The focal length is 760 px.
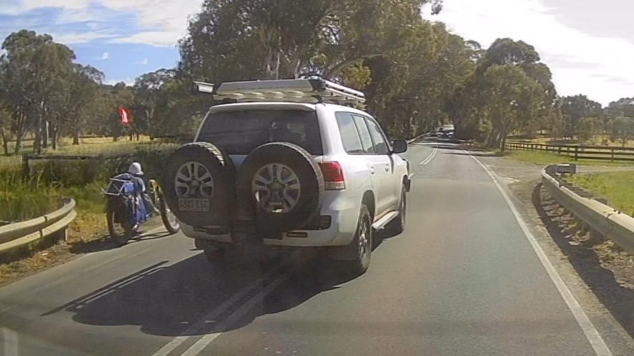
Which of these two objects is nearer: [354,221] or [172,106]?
[354,221]

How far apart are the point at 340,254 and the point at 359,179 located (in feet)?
2.95

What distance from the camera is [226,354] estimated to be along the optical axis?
19.4 feet

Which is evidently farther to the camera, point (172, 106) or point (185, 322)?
point (172, 106)

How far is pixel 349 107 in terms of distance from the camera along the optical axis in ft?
33.5

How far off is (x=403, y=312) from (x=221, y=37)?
28.8m

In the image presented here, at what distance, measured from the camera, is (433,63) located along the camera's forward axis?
59406mm

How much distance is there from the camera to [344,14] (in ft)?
112

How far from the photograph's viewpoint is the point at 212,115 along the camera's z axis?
897 centimetres

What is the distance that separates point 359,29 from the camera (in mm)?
35312

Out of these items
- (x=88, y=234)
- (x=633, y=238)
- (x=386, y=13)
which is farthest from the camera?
(x=386, y=13)

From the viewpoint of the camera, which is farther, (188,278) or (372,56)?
(372,56)

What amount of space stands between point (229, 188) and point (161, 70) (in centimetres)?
5127

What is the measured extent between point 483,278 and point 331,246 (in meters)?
1.82

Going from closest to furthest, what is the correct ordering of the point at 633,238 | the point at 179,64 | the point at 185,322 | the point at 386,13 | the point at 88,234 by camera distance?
the point at 185,322 < the point at 633,238 < the point at 88,234 < the point at 386,13 < the point at 179,64

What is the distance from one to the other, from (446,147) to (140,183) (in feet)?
185

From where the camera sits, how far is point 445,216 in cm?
1450

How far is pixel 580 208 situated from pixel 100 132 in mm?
53141

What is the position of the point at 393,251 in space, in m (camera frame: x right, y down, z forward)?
(1.05, 1.02, 10.48)

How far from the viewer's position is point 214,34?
35.4m

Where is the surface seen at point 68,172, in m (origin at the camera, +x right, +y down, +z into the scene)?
(-6.05, -0.13, 18.41)

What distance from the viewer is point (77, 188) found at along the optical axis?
1705 cm

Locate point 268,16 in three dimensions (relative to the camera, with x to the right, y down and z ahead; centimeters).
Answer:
(-197, -661, 3094)
